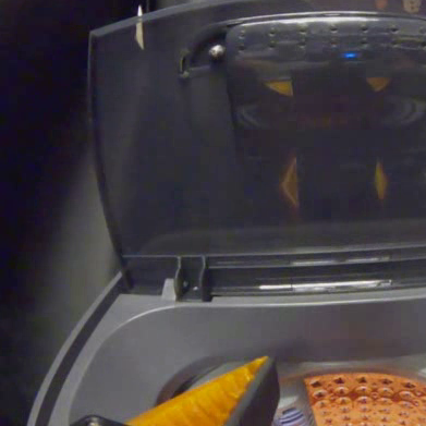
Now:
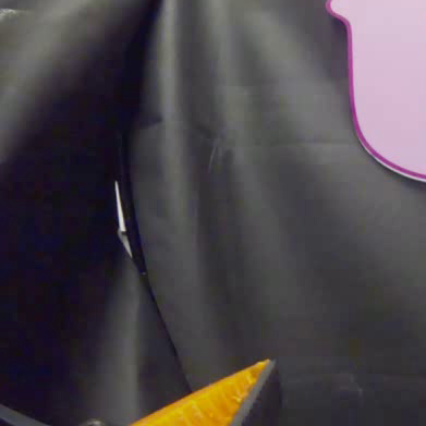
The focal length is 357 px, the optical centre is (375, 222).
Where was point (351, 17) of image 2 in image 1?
out of view
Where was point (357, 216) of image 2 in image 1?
hidden
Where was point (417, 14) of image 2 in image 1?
out of view
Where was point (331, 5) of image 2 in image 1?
out of view
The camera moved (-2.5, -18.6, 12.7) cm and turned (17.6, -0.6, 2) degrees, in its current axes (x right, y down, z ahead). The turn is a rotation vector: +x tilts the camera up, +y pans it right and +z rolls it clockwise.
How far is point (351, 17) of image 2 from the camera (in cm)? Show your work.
Same point in image 1: out of view, so can't triangulate
Depth ≈ 31.6 cm
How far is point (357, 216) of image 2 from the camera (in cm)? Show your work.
Same point in image 1: hidden, so can't triangulate
Depth ≈ 35.3 cm
